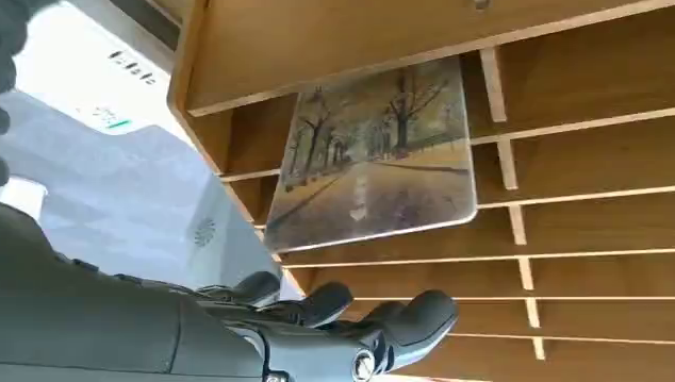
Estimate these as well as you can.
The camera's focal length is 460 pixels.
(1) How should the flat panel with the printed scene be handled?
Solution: Grip it gently by its edges and slide it straight out of the slot so the printed face isn't scratched.
(2) how far between pixel (395,113) and the wooden divider box seen at (609,151)
Report lengths in centimetres. Digits only.
Solution: 6.4
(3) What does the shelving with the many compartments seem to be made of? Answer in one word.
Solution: Wood
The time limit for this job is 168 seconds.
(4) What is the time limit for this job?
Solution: The time limit is 168 seconds.
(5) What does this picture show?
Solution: A dark robotic hand is near a wooden rack of compartments that holds a flat panel printed with a tree-lined path.
(6) What is the distance between the camera and the wooden divider box seen at (609,151) (centimetres)? Digits only.
Solution: 13.5
